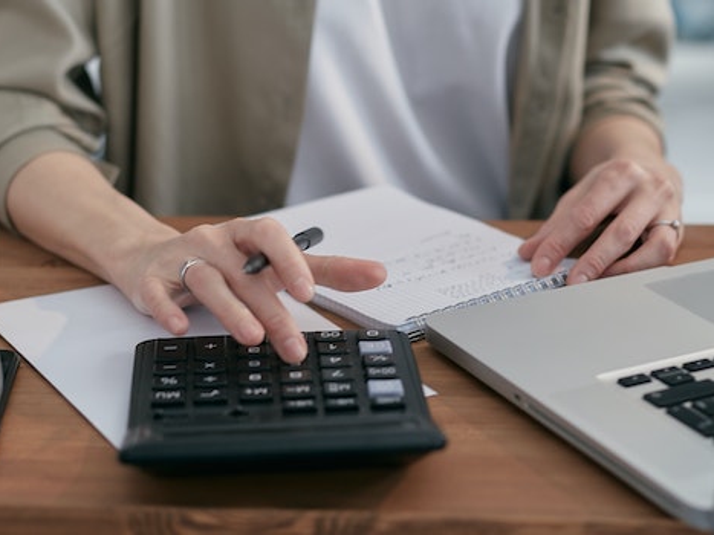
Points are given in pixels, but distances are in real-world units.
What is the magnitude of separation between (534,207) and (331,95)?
26 cm

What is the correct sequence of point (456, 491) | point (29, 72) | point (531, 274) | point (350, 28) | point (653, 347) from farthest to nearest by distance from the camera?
point (350, 28), point (29, 72), point (531, 274), point (653, 347), point (456, 491)

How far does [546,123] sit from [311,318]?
56 centimetres

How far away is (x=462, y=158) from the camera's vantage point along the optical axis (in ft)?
4.29

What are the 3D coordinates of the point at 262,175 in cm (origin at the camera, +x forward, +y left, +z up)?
(123, 10, 10)

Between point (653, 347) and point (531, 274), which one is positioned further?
point (531, 274)

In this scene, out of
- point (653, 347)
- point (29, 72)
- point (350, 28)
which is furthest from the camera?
point (350, 28)

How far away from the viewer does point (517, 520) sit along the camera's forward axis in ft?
1.81

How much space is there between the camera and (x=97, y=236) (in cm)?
84

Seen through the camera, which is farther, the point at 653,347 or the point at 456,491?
the point at 653,347

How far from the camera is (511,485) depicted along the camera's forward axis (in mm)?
581

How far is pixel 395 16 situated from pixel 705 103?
3.81 ft

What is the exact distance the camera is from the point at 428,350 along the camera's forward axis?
2.42ft

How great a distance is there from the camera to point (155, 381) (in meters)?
0.62

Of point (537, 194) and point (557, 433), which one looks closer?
point (557, 433)

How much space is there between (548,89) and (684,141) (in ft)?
3.11

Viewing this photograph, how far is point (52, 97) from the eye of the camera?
40.9 inches

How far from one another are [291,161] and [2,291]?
0.45 m

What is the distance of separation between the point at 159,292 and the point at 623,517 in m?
0.32

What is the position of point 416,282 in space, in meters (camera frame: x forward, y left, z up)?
(0.83, -0.04, -0.01)

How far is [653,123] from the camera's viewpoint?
3.94 feet

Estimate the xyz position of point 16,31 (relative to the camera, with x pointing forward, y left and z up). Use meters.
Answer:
(1.04, 0.30, 0.21)

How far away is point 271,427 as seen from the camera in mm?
573
